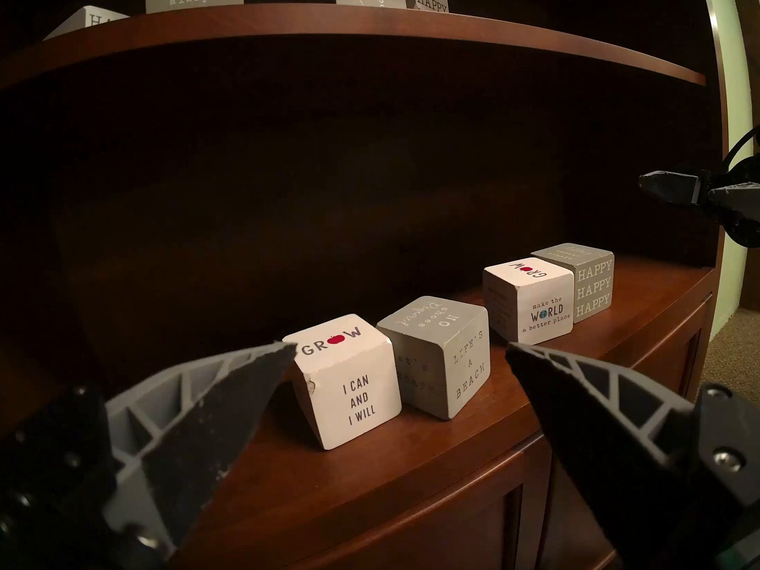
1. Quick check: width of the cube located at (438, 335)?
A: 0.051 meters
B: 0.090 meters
B
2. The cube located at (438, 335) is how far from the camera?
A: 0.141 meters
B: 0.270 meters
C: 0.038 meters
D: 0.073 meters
B
